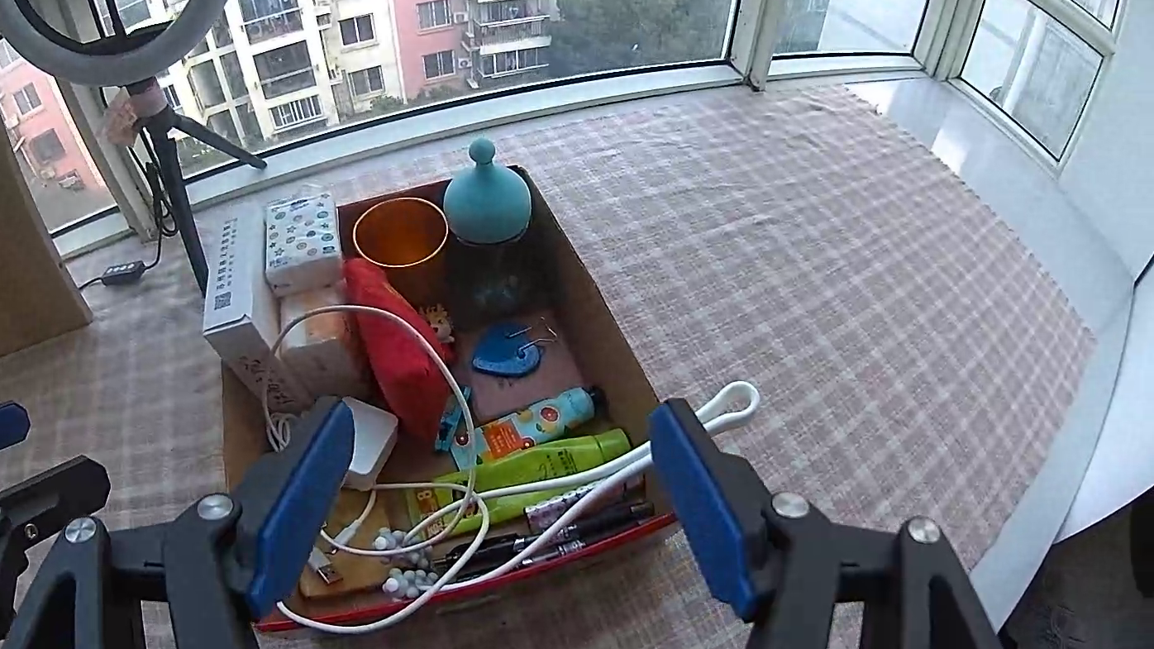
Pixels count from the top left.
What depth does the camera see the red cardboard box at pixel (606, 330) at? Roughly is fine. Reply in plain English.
The red cardboard box at pixel (606, 330) sits about 325 millimetres away.
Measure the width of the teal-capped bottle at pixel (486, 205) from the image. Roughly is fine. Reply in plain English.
My estimate is 63 millimetres.
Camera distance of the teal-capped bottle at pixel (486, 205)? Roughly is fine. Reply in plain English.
The camera is 353 millimetres from the teal-capped bottle at pixel (486, 205).
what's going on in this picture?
a gripper is held over an open box of assorted household items sitting on a checkered cloth by some windows.
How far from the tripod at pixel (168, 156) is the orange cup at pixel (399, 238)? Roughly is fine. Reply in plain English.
About 241 millimetres apart.
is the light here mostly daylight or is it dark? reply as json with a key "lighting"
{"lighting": "daylight"}
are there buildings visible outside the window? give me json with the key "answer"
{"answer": "yes"}
